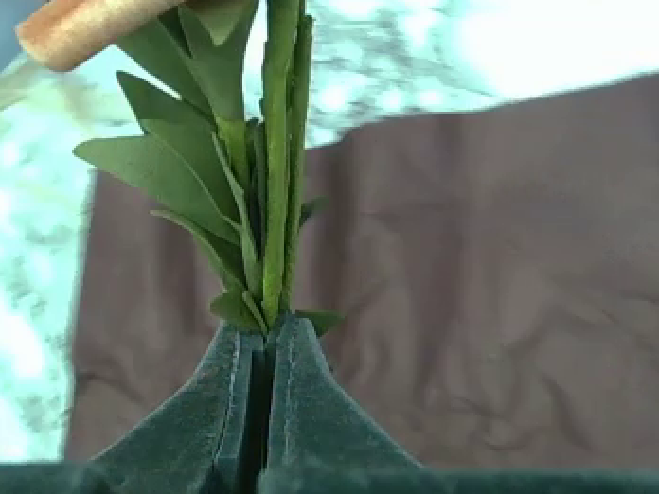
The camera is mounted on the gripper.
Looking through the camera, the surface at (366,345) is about 16.6 inches away.
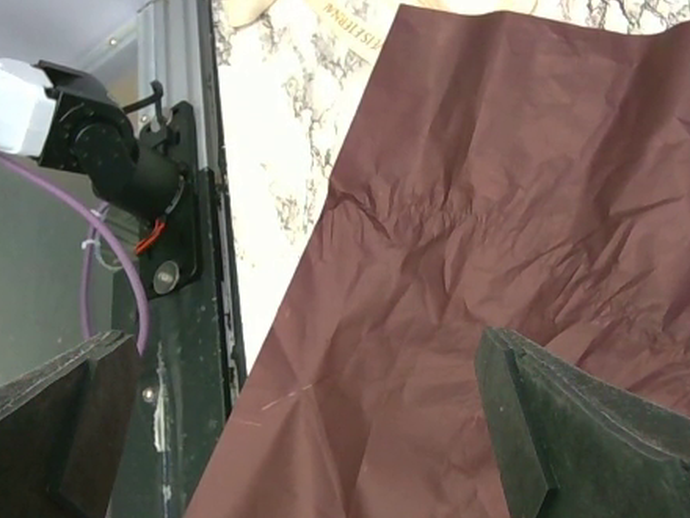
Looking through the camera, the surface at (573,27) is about 15.4 inches away.
